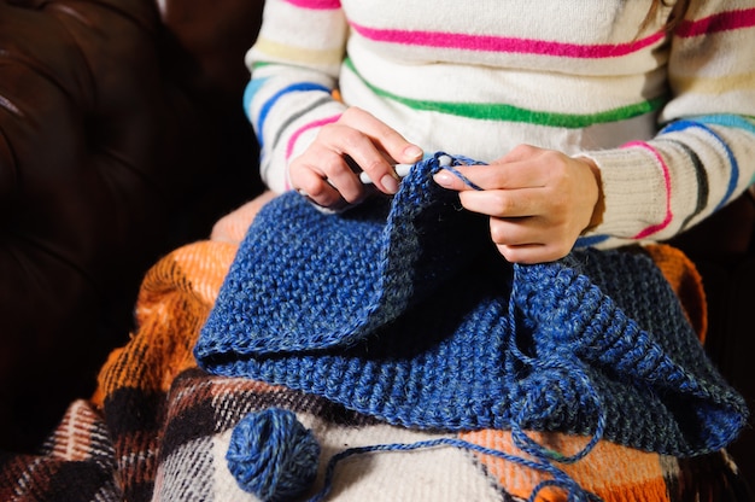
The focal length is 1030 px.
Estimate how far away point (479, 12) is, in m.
0.936
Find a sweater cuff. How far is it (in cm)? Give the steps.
Pixel: (631, 192)
Opposite edges: (624, 149), (638, 238)
Span in pixels = sqrt((638 - 624)**2 + (238 - 149)**2) = 90 px
Physical span ~ 8.0 cm
Depth = focal length * physical span / span in pixels = 1030 * 8.0 / 90 = 91.6 cm
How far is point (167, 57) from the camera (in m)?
1.157
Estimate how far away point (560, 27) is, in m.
0.924
